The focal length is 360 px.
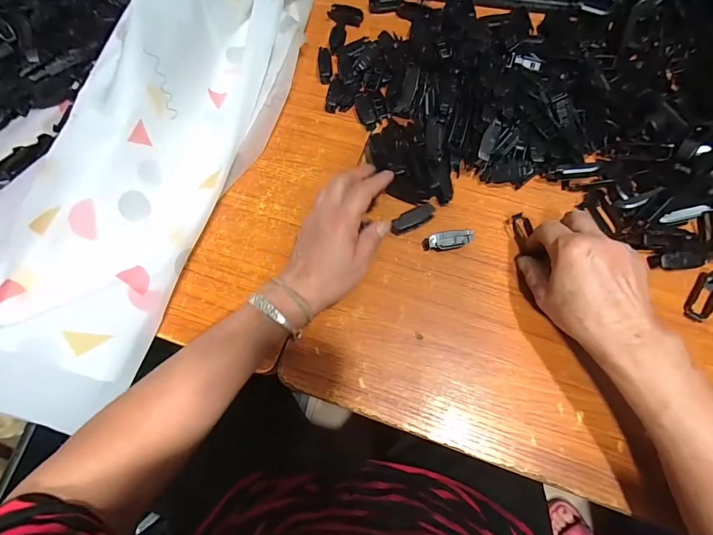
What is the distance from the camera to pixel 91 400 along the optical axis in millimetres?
324

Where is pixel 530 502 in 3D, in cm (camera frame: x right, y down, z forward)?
(18.6, 25.0, 38.3)

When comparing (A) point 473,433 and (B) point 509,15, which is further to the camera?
(B) point 509,15

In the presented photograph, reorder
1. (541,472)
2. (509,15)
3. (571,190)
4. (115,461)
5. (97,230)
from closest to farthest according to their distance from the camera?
(115,461)
(541,472)
(97,230)
(571,190)
(509,15)

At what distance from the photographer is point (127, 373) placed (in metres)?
0.340

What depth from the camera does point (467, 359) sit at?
34.6cm

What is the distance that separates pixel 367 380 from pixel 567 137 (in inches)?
12.74

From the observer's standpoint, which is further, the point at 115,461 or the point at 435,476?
the point at 435,476

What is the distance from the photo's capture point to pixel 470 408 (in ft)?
1.083

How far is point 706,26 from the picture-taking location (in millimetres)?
447

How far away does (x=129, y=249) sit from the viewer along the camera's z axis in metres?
0.376

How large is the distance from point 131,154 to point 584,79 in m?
0.498

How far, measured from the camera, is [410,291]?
14.58 inches

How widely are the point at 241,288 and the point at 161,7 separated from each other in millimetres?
304

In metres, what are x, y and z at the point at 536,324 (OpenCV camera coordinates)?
(0.178, 0.056, 0.355)

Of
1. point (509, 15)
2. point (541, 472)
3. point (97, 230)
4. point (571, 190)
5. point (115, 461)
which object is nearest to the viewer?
point (115, 461)

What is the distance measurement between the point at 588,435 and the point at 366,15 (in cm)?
56.1

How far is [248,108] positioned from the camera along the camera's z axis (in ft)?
1.398

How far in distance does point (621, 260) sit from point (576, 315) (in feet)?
0.189

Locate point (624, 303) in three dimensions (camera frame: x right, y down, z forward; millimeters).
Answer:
(204, 27, 274)

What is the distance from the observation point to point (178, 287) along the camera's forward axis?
381mm

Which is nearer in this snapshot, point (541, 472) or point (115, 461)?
point (115, 461)

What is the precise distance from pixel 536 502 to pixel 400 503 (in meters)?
0.159
